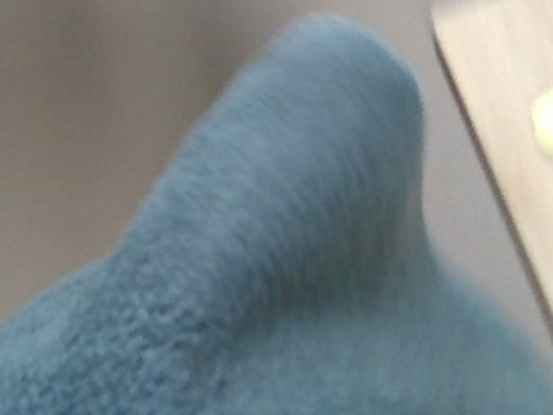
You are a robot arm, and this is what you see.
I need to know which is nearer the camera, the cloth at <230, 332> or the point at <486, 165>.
the cloth at <230, 332>

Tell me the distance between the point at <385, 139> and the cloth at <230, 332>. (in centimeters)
roughly 4.8 centimeters

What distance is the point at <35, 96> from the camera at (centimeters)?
roughly 53.5 centimeters

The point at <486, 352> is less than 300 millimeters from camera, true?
yes

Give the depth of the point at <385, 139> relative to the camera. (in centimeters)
roughly 14.0 centimeters

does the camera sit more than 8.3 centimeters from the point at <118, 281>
yes

